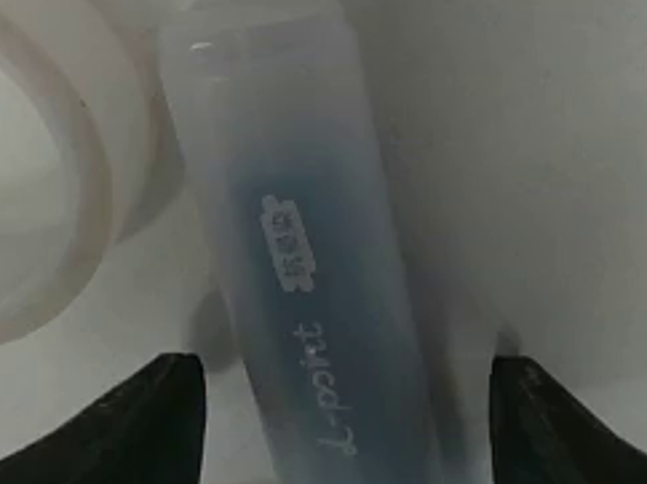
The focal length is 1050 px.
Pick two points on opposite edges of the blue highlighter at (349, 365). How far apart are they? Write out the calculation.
Physical span ≈ 2.2 cm
Opposite edges: (253, 385), (418, 351)
Span in pixels = √((418 - 253)² + (385 - 351)²) = 168 px
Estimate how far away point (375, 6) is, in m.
0.12
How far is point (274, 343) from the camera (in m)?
0.13
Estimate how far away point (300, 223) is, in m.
0.12
